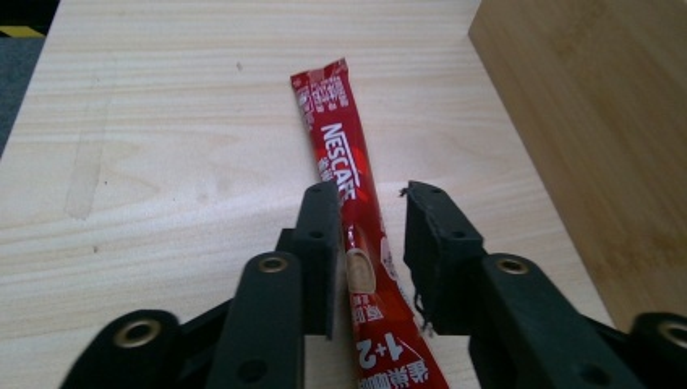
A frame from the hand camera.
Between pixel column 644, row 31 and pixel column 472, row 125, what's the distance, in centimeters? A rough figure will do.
7 centimeters
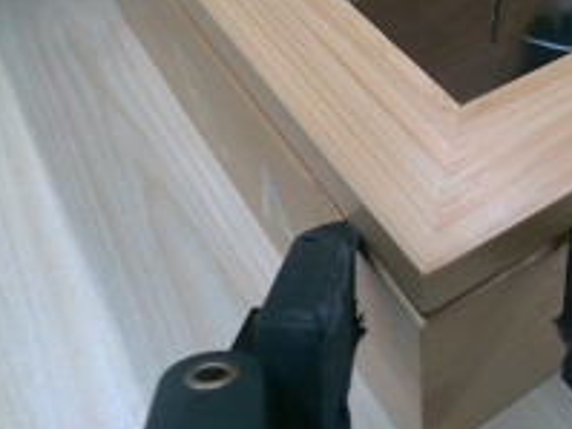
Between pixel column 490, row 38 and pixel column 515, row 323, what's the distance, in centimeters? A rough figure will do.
10 centimeters
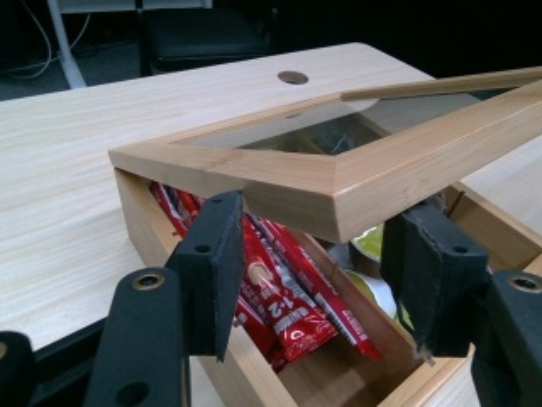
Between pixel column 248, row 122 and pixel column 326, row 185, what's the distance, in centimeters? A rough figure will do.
23 centimeters
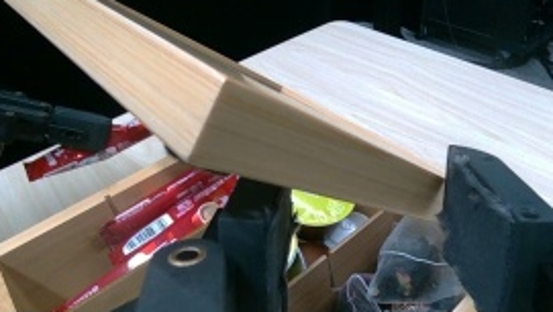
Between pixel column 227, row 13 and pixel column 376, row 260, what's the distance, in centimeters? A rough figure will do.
117 centimeters
